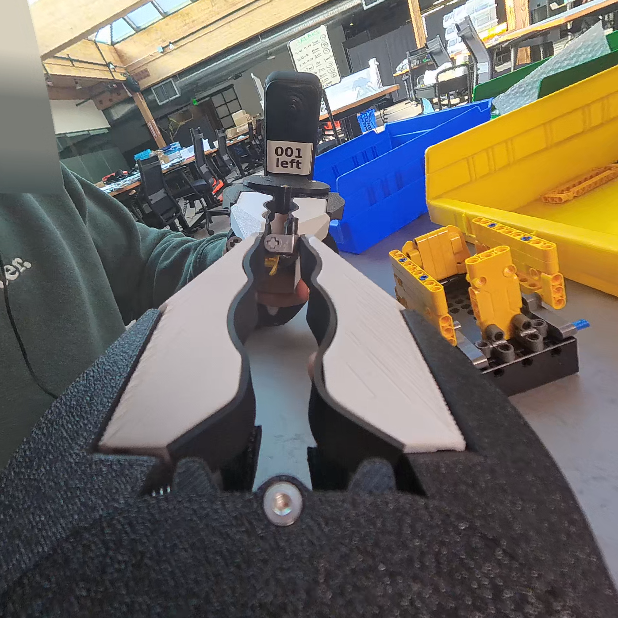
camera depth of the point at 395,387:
77 mm
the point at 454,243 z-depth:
266 mm
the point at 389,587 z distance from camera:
48 mm
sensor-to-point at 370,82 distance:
2606 mm
